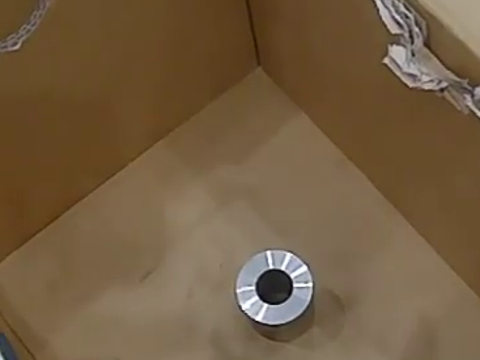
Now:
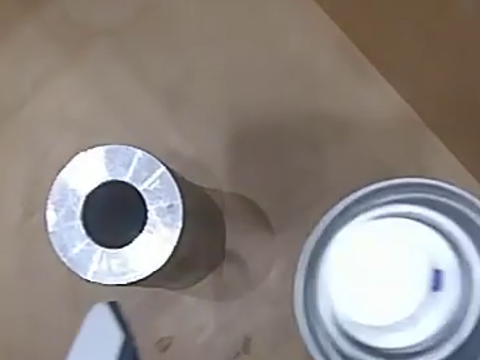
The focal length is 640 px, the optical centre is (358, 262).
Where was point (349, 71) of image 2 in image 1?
[387, 217]
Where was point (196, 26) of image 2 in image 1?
[298, 189]
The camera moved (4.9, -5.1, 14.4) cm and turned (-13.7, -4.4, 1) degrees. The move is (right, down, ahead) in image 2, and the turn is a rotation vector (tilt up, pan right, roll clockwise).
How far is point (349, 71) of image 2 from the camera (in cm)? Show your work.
In image 1: (387, 217)
Lens distortion: small
Corrected for the turn = (387, 217) rotated by (13.7, 4.4, -1) degrees = (437, 56)
Parallax in x = 437 - 349 = 88 px
Pixels from centre = 437 - 358 = 79 px
Depth = (focal length · move right - pixels from centre · move ahead) / parallax = (640 · 4.9 - 79 · 14.4) / 88 = (3136 - 1137.6) / 88 = 1998.4 / 88 = 22.7 cm
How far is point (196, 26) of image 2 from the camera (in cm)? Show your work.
In image 1: (298, 189)
Lens distortion: small
Corrected for the turn = (298, 189) rotated by (13.7, 4.4, -1) degrees = (343, 28)
Parallax in x = 343 - 196 = 147 px
Pixels from centre = 343 - 358 = -15 px
Depth = (focal length · move right - pixels from centre · move ahead) / parallax = (640 · 4.9 - (-15) · 14.4) / 147 = (3136 - (-216)) / 147 = 3352 / 147 = 22.8 cm
